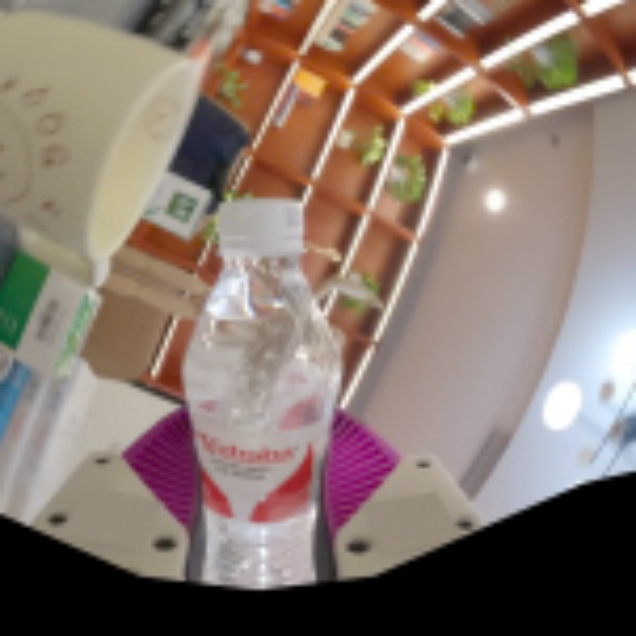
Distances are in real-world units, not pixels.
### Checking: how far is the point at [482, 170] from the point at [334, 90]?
~120.9 centimetres

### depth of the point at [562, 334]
~137.1 centimetres

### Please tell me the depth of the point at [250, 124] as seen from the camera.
~218.3 centimetres

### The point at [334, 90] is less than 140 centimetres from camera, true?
No

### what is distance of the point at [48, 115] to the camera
~7.0 centimetres

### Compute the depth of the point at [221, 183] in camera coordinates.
~94.3 centimetres

